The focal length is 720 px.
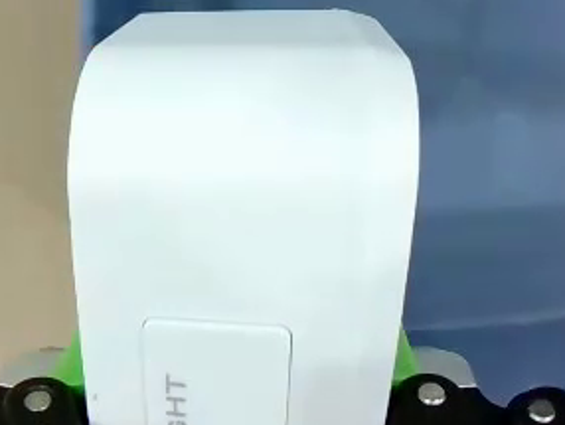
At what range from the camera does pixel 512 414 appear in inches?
4.43

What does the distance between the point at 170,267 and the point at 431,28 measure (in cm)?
18.9

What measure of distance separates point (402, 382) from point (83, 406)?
54 millimetres

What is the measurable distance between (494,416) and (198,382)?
51mm

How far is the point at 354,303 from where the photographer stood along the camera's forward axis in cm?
10.3

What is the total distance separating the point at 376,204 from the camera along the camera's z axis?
98 mm

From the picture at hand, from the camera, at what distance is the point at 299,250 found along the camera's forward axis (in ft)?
0.326

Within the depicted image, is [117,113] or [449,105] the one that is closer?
[117,113]

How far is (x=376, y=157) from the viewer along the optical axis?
0.096 m

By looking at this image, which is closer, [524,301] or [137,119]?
[137,119]

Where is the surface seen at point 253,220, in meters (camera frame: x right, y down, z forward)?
(-0.004, 0.001, 0.098)

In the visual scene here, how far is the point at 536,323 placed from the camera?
30.3 cm

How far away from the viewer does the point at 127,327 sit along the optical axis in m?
0.104

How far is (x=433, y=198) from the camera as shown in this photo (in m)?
0.281

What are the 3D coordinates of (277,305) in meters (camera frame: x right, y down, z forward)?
(-0.001, 0.013, 0.102)

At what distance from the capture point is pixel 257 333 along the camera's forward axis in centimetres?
10.4

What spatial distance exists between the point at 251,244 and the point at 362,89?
26 millimetres

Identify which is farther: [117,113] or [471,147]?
[471,147]

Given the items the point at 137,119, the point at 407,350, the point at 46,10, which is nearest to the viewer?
the point at 137,119

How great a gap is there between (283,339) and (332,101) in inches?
1.38

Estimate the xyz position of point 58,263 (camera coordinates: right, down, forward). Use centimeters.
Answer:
(-9.2, 2.3, 28.6)

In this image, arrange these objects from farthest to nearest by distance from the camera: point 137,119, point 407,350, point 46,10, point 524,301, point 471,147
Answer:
point 524,301 > point 471,147 > point 46,10 > point 407,350 > point 137,119
